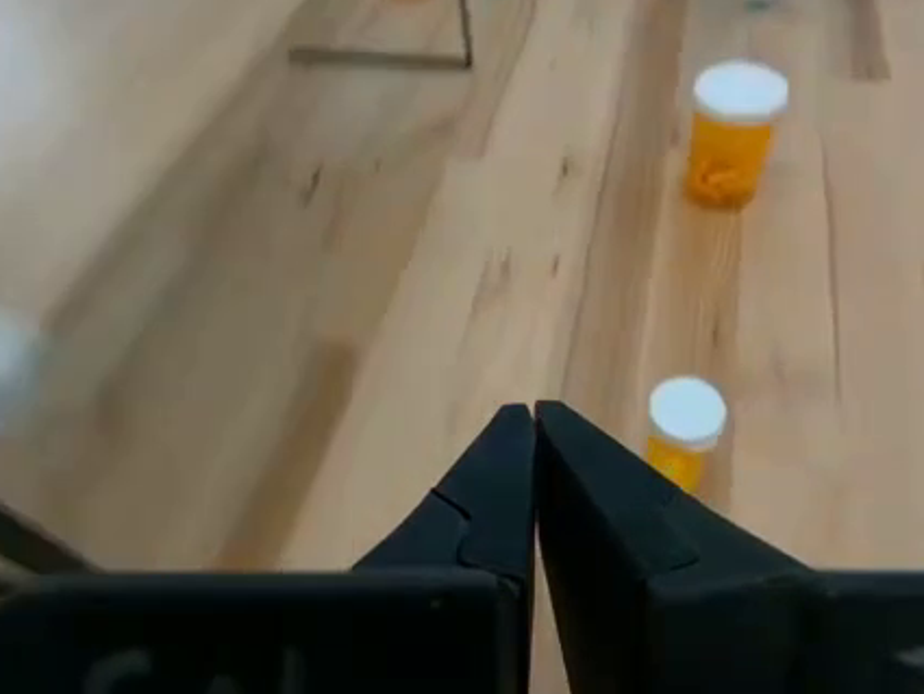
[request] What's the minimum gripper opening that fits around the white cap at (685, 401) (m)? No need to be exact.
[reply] approx. 0.03 metres
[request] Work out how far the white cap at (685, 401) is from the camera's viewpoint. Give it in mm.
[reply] approx. 252 millimetres
